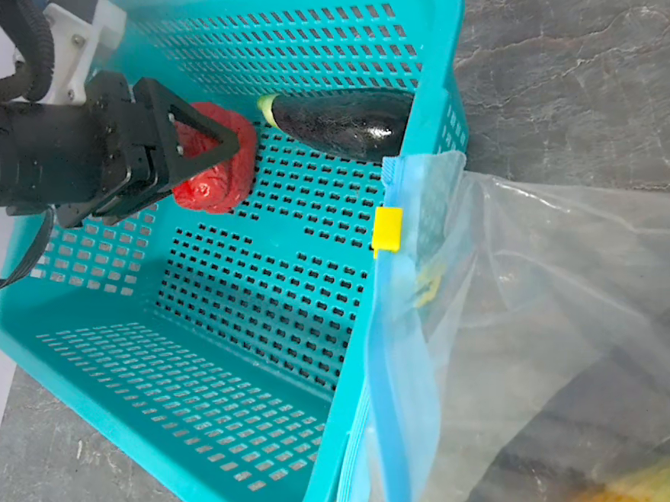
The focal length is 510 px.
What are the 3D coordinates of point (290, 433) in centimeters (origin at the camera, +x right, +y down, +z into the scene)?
(-2.4, 10.0, 30.4)

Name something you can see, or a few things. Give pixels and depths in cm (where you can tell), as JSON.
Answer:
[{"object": "red pepper", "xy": [240, 174], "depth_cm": 41.2}, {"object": "yellow slider", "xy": [387, 228], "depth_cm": 14.5}, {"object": "light blue zipper", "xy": [401, 411]}, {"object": "clear zip-top bag", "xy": [641, 303]}]

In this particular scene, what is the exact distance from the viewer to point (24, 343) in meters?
0.38

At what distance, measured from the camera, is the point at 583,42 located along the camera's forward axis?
0.28m

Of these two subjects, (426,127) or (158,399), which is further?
(158,399)

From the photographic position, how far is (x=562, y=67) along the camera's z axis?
0.29 meters

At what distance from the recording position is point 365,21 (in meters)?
0.28

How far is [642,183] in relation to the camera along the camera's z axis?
24.8 centimetres

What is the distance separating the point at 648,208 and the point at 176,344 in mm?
340

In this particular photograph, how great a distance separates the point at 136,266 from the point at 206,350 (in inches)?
4.56

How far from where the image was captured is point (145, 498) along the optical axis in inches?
17.30

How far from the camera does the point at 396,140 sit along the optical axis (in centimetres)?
30.7

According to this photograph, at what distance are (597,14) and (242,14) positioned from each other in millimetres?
213

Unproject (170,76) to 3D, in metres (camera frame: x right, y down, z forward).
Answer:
(-0.134, -0.137, 0.448)

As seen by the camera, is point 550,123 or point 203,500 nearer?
point 203,500

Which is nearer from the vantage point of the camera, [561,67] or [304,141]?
[561,67]

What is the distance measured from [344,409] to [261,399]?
0.480ft

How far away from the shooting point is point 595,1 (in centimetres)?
28.3
